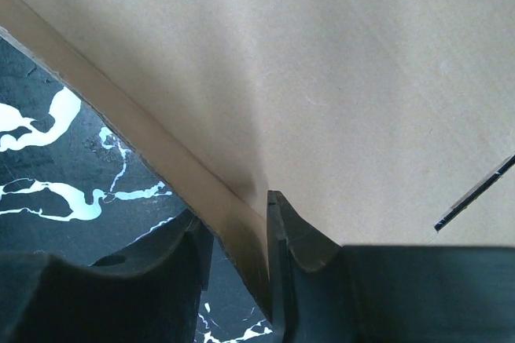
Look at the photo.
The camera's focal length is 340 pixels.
Which sideways error, right or left from the camera's view, does the slit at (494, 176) have when the gripper is the reference?
Answer: Right.
Would the cardboard at (348, 85) be on the left or right hand side of a person facing the camera head-on?
Answer: Left.
